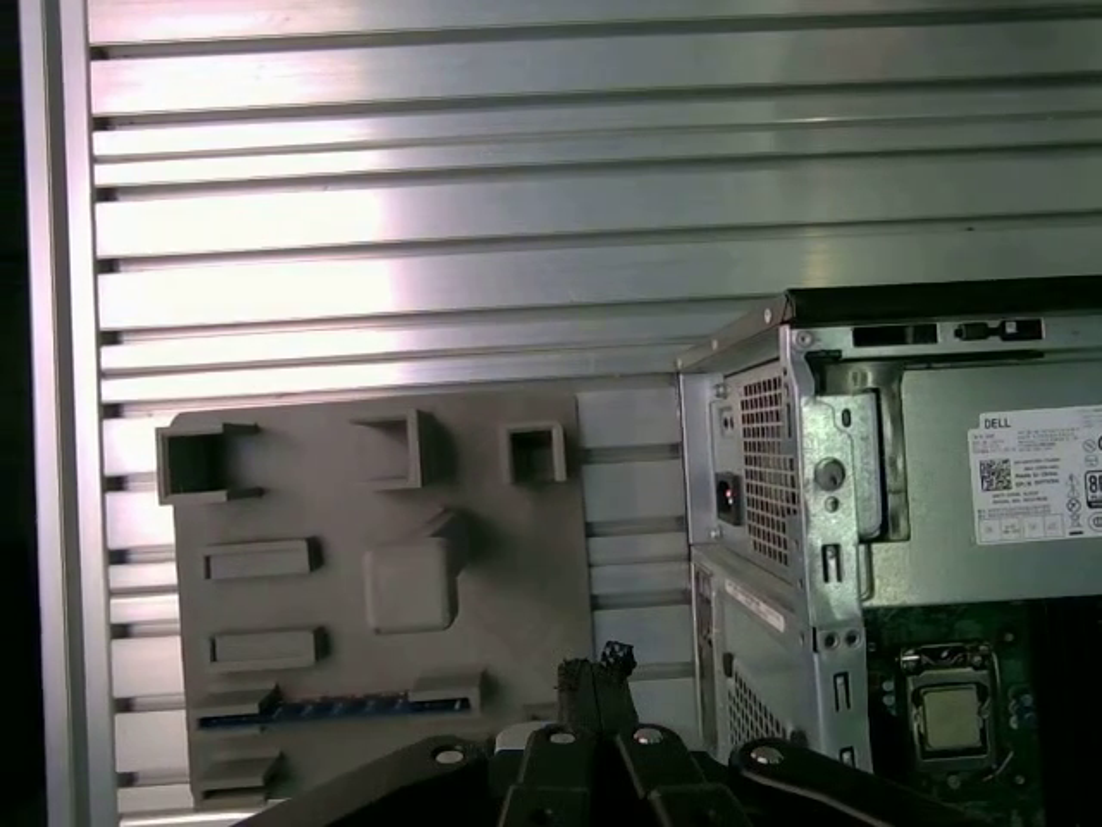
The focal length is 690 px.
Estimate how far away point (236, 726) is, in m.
0.334
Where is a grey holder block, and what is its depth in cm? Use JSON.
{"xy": [410, 590], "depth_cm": 22.5}
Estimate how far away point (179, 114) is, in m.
0.378
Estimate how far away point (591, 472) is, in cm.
37.3
